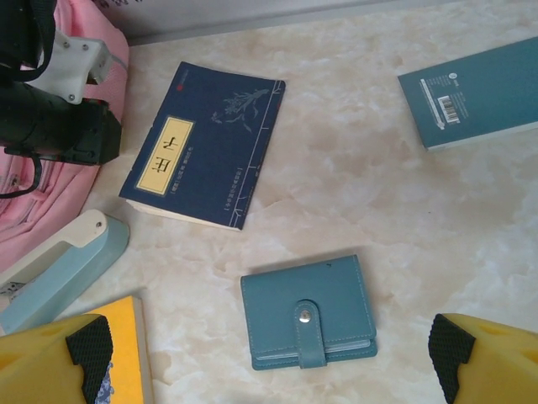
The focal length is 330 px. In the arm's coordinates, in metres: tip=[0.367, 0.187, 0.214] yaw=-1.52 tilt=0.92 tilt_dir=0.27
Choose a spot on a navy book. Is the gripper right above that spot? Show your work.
Navy book: pixel (207, 156)
Going straight down, the gripper lands at: (335, 350)
Gap right in the picture ≈ -0.119 m
Gap up in the picture ≈ 0.193 m
Picture right, in the arm's axes = (cos(yaw), sin(yaw)) = (cos(-1.52), sin(-1.52)) = (0.051, -0.999)
Picture up, in the arm's axes = (-sin(yaw), cos(yaw)) = (0.999, 0.051)
Move = gap right × picture right + gap up × picture up = -0.119 × (0.051, -0.999) + 0.193 × (0.999, 0.051) = (0.187, 0.129) m
New position = tip + move = (0.367, 0.187) + (0.187, 0.129) = (0.554, 0.316) m
Length of the move = √(0.187² + 0.129²) = 0.227 m
Lined up (within 0.02 m)? 0.227 ≥ 0.02, so no
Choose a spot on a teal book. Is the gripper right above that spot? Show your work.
Teal book: pixel (475, 93)
Going straight down, the gripper lands at: (335, 350)
Gap right in the picture ≈ 0.153 m
Gap up in the picture ≈ 0.224 m
Picture right, in the arm's axes = (cos(yaw), sin(yaw)) = (cos(-1.52), sin(-1.52)) = (0.051, -0.999)
Picture up, in the arm's axes = (-sin(yaw), cos(yaw)) = (0.999, 0.051)
Move = gap right × picture right + gap up × picture up = 0.153 × (0.051, -0.999) + 0.224 × (0.999, 0.051) = (0.232, -0.141) m
New position = tip + move = (0.367, 0.187) + (0.232, -0.141) = (0.599, 0.046) m
Length of the move = √(0.232² + (-0.141)²) = 0.271 m
Lined up (within 0.02 m)? 0.271 ≥ 0.02, so no
